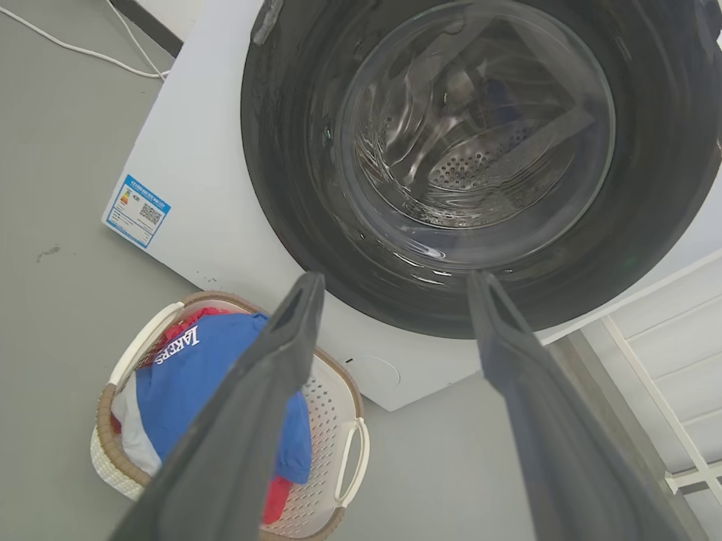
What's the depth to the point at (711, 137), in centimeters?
29.5 centimeters
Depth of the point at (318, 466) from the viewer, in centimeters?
52.5 centimeters
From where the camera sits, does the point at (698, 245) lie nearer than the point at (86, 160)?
Yes
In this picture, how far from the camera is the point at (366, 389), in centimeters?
71.4 centimeters
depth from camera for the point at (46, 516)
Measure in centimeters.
40.2 centimeters
